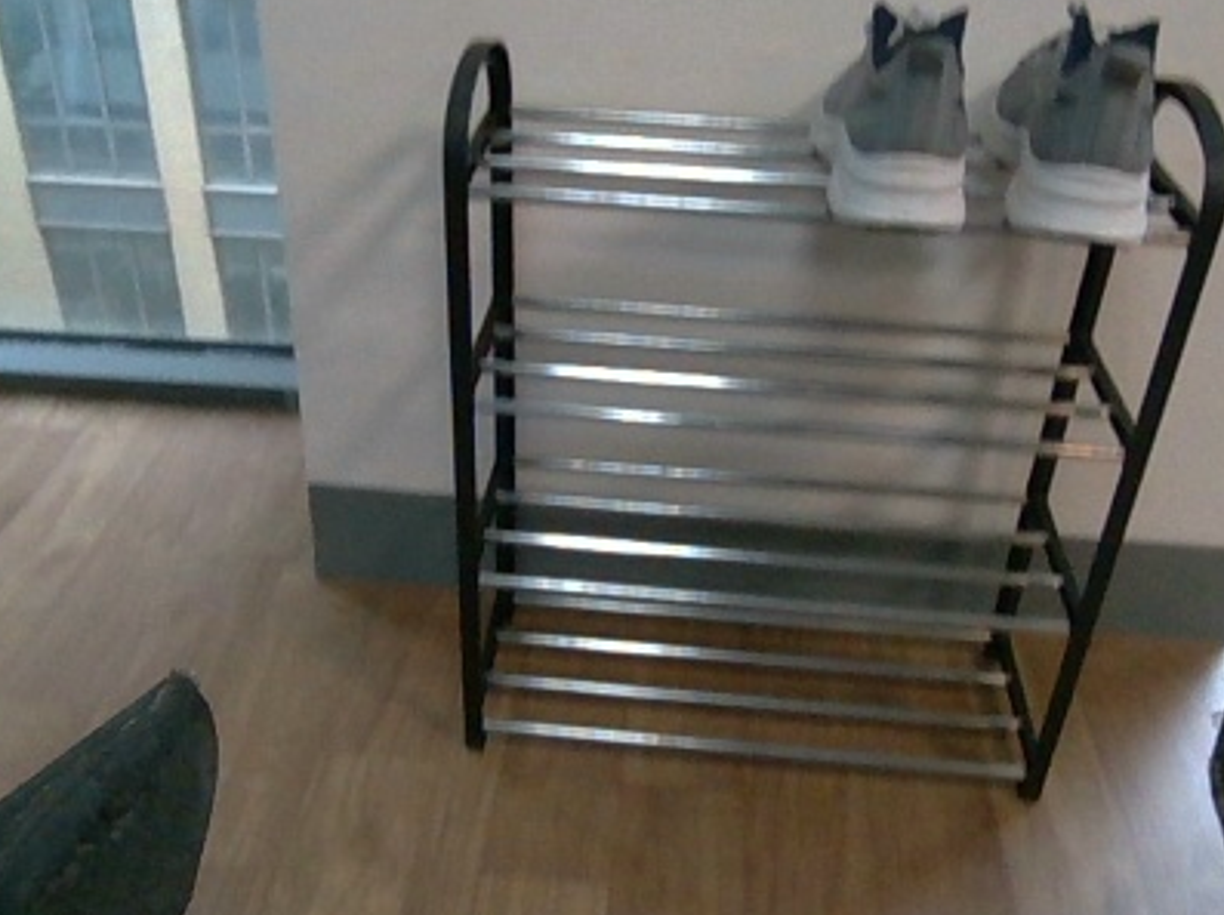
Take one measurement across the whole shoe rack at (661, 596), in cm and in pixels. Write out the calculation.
Physical span ~ 49.9 cm
Edge pixels: (450, 401), (1155, 442)
Apparent span = sqrt((1155 - 450)**2 + (442 - 401)**2) = 706 px
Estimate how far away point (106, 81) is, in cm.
143.6
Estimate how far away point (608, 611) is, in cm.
115.4
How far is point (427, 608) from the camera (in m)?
1.190
